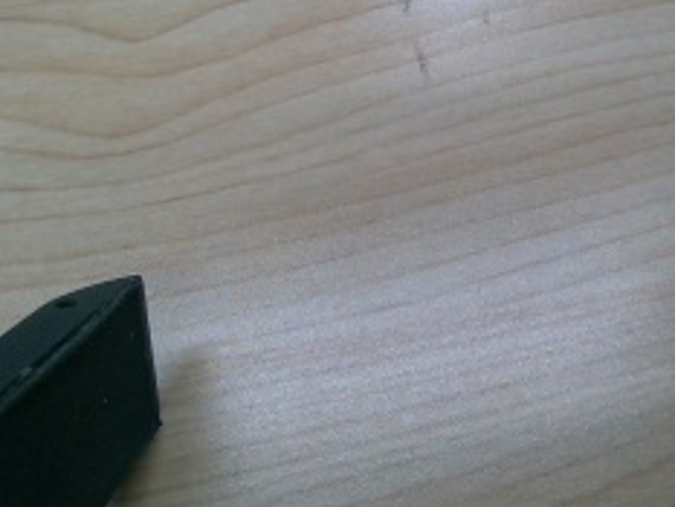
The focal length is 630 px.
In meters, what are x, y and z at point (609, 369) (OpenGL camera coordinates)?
(0.043, -0.018, -0.095)

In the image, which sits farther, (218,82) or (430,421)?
(218,82)

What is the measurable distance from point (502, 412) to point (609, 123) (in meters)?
0.060

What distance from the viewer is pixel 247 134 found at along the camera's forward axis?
0.401 ft

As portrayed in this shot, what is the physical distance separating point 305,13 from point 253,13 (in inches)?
0.44

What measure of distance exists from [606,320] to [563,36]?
62 mm

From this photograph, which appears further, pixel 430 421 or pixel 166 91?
pixel 166 91

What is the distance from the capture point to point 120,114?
127 millimetres

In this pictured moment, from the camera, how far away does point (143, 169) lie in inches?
4.76

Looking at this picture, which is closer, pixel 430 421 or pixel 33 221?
pixel 430 421

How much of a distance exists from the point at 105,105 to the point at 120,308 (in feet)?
0.208

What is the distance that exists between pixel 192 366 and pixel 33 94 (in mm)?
68

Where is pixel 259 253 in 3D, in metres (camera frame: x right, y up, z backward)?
(-0.013, 0.000, -0.111)

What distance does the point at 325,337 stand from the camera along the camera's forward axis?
0.103 metres

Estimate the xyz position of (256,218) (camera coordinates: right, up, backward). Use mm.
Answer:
(-14, 6, -114)

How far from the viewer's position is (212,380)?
0.102 metres

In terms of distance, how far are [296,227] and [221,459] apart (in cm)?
4.0

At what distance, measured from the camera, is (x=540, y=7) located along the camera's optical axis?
131 millimetres

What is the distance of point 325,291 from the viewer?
0.349 ft

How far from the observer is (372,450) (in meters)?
0.095

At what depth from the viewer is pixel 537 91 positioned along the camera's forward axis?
4.75 inches
